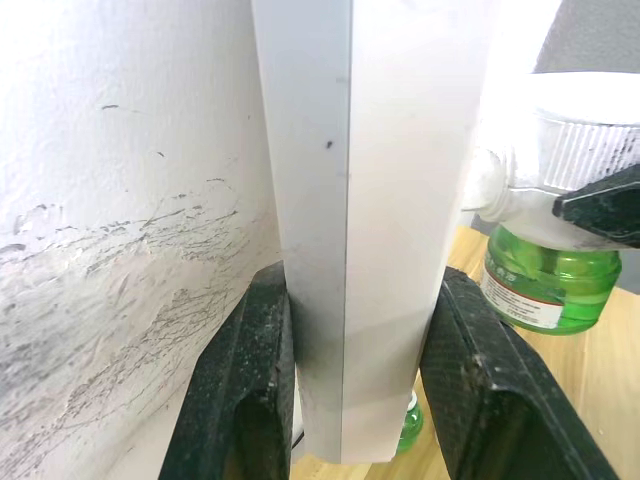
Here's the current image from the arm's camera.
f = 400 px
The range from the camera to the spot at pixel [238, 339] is 6.6 centimetres.
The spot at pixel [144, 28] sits 8.0 centimetres from the camera.
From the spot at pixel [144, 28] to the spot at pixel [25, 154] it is 3.4 centimetres.
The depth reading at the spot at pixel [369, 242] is 6.2 centimetres.
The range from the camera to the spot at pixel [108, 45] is 7.6 centimetres.
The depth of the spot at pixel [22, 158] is 7.2 centimetres.
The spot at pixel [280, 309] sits 7.1 centimetres from the camera.
